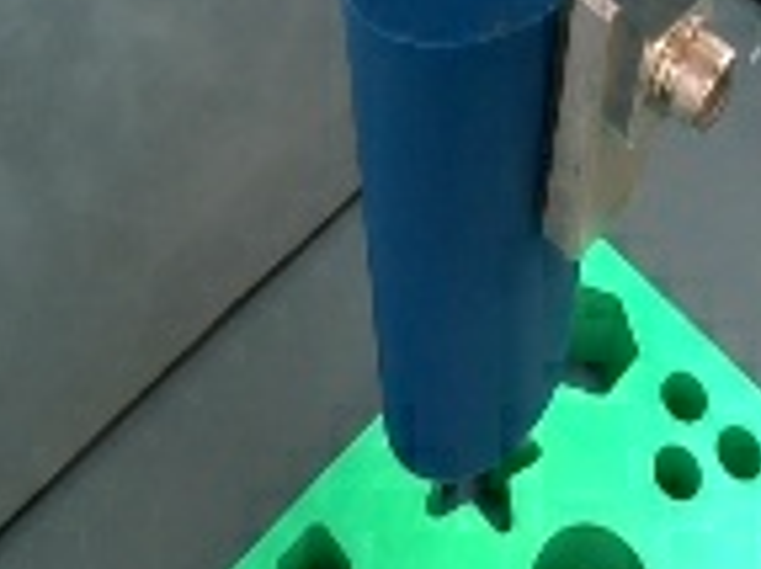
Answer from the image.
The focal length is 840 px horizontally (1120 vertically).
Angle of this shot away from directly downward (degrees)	38
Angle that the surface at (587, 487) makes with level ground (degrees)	0
